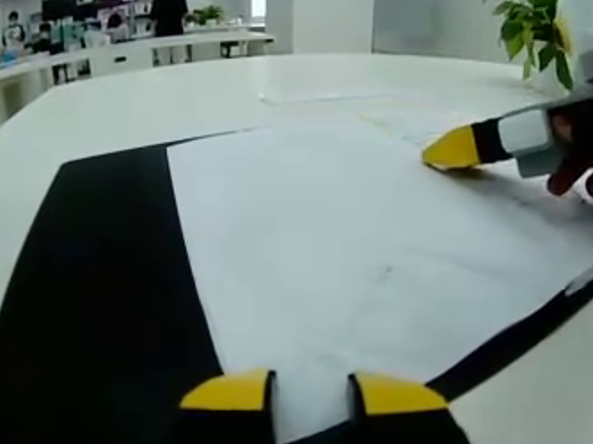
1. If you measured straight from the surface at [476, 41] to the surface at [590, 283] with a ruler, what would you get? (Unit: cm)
~299.8 centimeters.
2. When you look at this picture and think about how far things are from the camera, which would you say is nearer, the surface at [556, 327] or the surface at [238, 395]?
The surface at [238, 395].
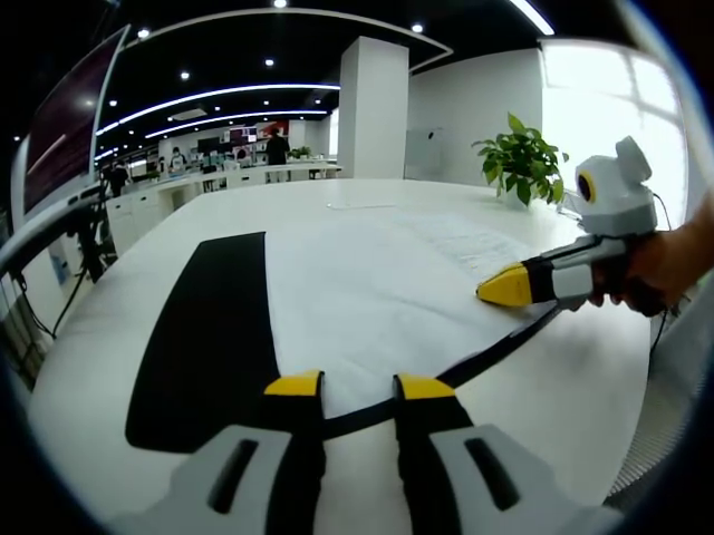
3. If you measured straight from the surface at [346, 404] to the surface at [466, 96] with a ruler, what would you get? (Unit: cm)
~352.4 centimeters.
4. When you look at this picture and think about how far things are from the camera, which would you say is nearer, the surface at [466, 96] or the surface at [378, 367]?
The surface at [378, 367].
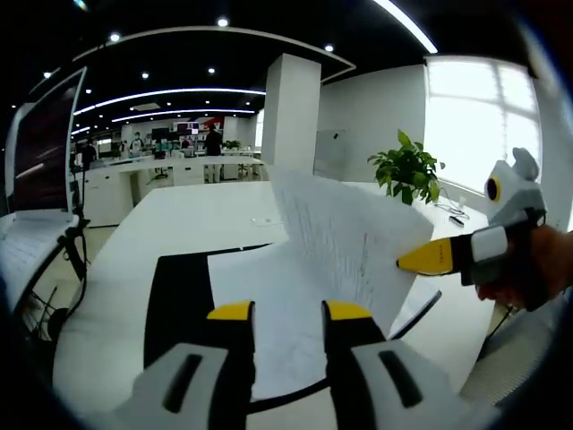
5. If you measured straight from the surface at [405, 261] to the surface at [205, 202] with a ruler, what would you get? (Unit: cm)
~69.6 centimeters.
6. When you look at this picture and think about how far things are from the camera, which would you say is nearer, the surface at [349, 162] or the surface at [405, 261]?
The surface at [405, 261].
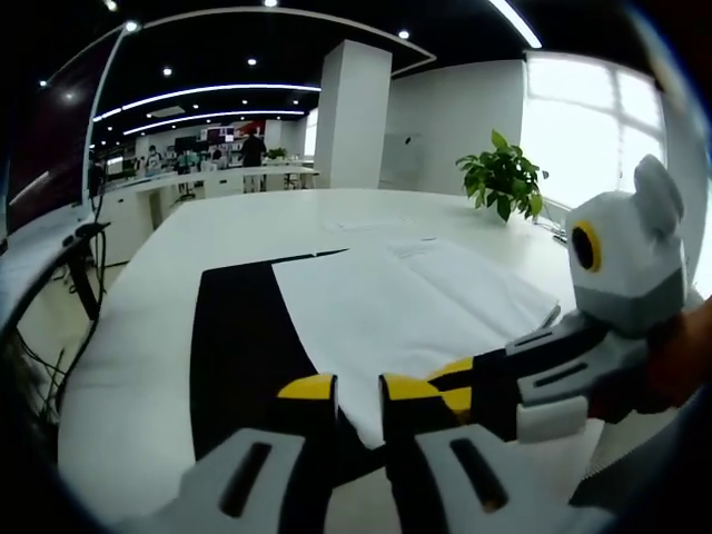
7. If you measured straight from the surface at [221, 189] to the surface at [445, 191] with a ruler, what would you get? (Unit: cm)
~260.5 centimeters.
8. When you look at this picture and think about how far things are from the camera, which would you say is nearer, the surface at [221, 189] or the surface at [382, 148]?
The surface at [221, 189].
